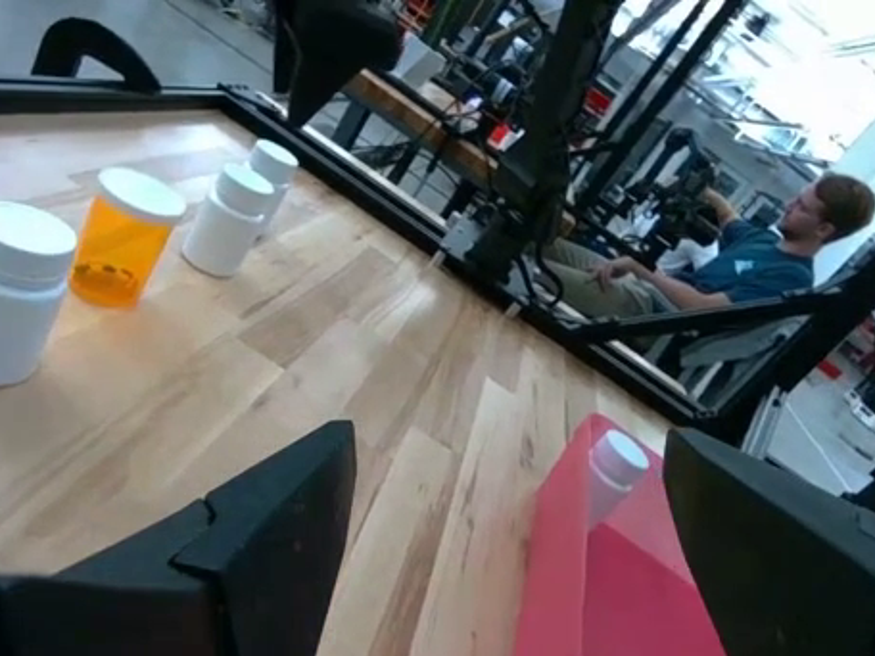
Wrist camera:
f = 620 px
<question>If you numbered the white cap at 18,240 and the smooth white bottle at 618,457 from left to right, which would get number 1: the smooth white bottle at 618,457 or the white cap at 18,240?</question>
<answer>the white cap</answer>
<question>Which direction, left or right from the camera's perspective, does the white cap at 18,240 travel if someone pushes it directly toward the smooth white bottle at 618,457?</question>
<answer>right</answer>
